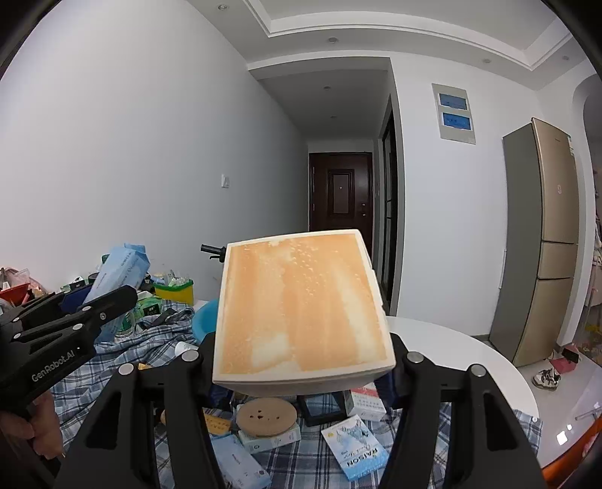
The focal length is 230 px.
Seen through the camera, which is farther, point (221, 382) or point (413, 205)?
point (413, 205)

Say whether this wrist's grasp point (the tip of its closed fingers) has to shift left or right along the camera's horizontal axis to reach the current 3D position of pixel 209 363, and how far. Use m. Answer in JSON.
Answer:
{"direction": "left", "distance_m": 0.034}

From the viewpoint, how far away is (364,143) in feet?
12.962

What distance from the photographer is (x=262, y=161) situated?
2.166 metres

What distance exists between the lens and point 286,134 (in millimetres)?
2879

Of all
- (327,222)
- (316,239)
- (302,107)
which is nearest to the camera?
(316,239)

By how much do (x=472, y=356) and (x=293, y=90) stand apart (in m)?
2.755

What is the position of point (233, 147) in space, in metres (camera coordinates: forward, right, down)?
(1.605, -0.507, -0.801)

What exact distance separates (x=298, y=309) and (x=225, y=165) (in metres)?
1.677

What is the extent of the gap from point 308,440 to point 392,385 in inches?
10.93

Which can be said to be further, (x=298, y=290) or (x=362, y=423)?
(x=362, y=423)

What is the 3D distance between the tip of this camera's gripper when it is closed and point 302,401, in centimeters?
25.8

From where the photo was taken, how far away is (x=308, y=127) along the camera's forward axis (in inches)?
136.95

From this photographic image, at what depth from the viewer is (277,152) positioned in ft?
8.517

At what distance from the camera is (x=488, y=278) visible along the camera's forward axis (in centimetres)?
140.6

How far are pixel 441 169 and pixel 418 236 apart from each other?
0.546m

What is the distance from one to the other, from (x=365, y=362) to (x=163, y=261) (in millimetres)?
1179

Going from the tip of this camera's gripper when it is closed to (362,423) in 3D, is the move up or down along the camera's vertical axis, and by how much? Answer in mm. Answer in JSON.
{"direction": "down", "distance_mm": 191}

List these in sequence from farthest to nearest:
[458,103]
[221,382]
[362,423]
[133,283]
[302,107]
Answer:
[302,107] → [458,103] → [362,423] → [133,283] → [221,382]

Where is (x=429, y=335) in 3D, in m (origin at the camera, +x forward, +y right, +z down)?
(0.513, 0.343, 0.224)

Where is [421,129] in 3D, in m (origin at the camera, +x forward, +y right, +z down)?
(1.376, 0.913, -0.908)

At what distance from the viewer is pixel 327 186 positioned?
14.047ft

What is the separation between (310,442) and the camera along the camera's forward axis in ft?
0.773

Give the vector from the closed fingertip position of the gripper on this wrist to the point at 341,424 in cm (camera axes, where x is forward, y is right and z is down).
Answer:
(11.1, 5.5, 19.5)

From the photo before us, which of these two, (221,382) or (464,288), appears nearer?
(221,382)

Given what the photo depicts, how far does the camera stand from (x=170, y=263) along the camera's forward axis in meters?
1.065

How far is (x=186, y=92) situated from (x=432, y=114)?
1703mm
